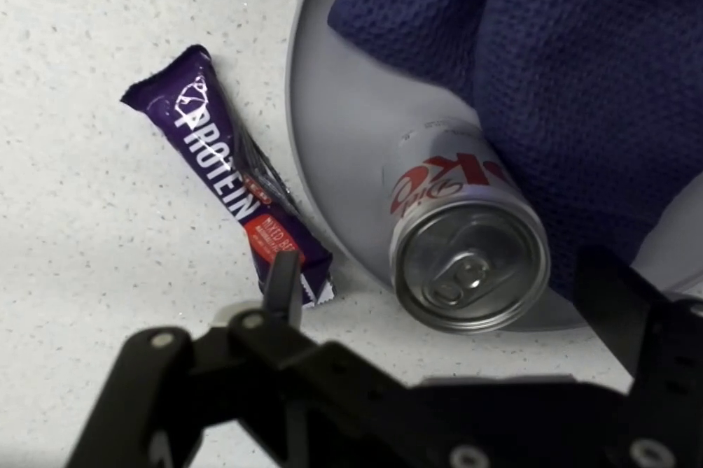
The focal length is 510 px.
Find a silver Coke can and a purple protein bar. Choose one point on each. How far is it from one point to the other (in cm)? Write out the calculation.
Silver Coke can: pixel (469, 246), depth ≈ 17.6 cm
Purple protein bar: pixel (180, 98), depth ≈ 24.1 cm
Offset in the image plane ≈ 13.7 cm
Depth offset = 24.1 − 17.6 = 6.5 cm
Total distance = √(offset in the image plane² + depth offset²) = √(13.7² + 6.5²) = 15.2 cm
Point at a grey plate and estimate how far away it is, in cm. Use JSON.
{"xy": [357, 101], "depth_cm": 25.5}
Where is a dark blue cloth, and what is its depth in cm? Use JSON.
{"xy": [613, 61], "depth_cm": 21.3}
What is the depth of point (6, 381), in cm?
34.3
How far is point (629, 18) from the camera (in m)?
0.207
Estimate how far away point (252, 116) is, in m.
0.265
